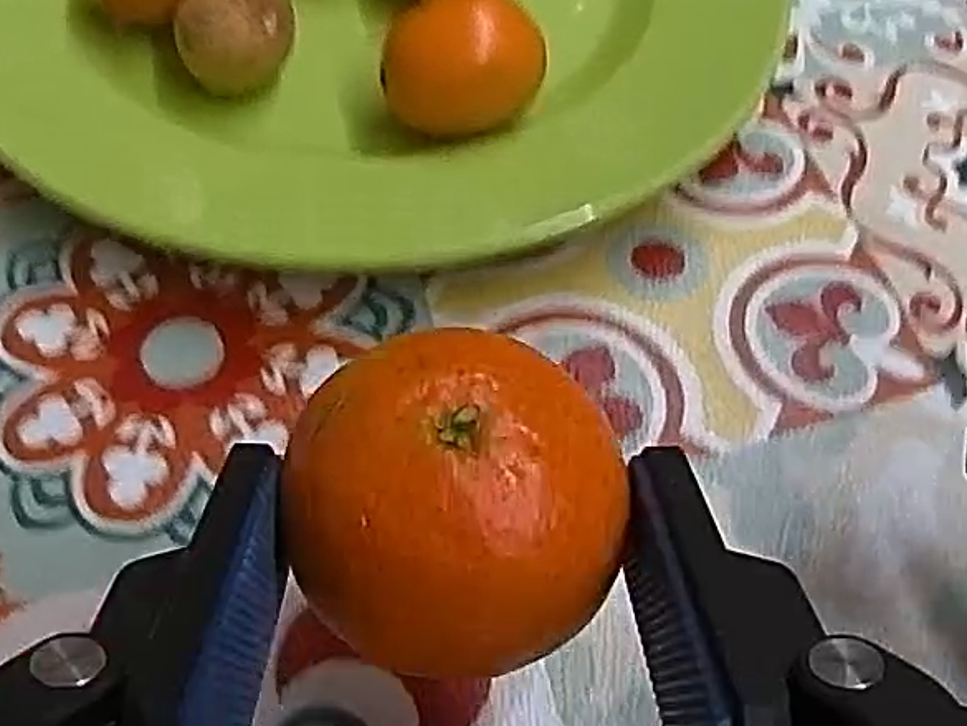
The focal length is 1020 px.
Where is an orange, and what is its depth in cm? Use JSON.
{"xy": [455, 501], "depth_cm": 10.0}
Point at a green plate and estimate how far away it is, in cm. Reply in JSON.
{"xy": [683, 151], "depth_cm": 20.2}
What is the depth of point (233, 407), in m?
0.183
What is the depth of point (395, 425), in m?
0.104
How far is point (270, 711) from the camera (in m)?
0.148
